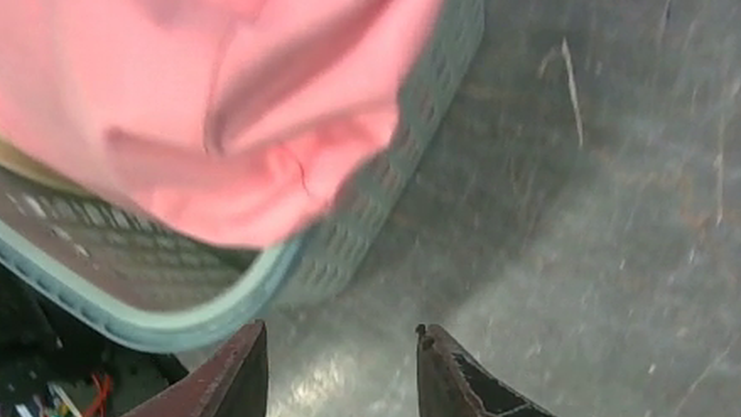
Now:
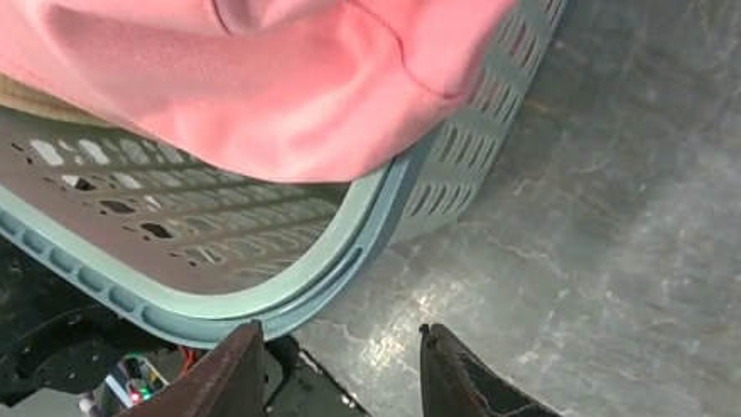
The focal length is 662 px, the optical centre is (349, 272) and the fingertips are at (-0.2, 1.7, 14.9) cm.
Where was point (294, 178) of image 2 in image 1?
[227, 242]
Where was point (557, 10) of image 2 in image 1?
[416, 155]
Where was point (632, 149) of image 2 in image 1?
[461, 258]
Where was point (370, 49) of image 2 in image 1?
[284, 171]
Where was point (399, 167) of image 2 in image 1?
[294, 245]
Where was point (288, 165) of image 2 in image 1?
[224, 233]
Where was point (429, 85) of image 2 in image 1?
[316, 198]
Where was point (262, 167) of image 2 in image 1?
[207, 233]
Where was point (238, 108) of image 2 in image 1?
[198, 195]
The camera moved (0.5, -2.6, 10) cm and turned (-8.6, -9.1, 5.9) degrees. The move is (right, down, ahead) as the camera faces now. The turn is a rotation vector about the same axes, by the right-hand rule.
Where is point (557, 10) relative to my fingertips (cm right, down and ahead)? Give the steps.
In image 1: (416, 155)
Lens distortion: small
Corrected for the turn = (416, 155) rotated by (8.6, 9.1, -5.9) degrees = (511, 31)
Shift in x = 511 - 557 = -46 px
Pixels from centre = 511 - 349 = 162 px
Depth = (focal length * move right - pixels from centre * move ahead) / shift = (662 * 0.5 - 162 * 10) / (-46) = (331 - 1620) / (-46) = -1289 / (-46) = 28.0 cm
Right of the camera ~ 8.9 cm
Down from the camera ~ -11.2 cm
Offset = (right, down, depth) - fingertips = (8.9, -11.2, 28.0) - (-0.2, 1.7, 14.9) = (9.1, -12.9, 13.1) cm
Between the fingers? no
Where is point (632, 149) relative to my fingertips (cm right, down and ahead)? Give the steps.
In image 1: (461, 258)
Lens distortion: small
Corrected for the turn = (461, 258) rotated by (8.6, 9.1, -5.9) degrees = (568, 137)
Shift in x = 568 - 632 = -64 px
Pixels from centre = 568 - 349 = 219 px
Depth = (focal length * move right - pixels from centre * move ahead) / shift = (662 * 0.5 - 219 * 10) / (-64) = (331 - 2190) / (-64) = -1859 / (-64) = 29.0 cm
Right of the camera = (x - centre x) * depth / focal length = (632 - 349) * 29.0 / 662 = 12.4 cm
Down from the camera = (y - centre y) * depth / focal length = (149 - 272) * 29.0 / 662 = -5.4 cm
Offset = (right, down, depth) - fingertips = (12.4, -5.4, 29.0) - (-0.2, 1.7, 14.9) = (12.6, -7.1, 14.1) cm
Between the fingers? no
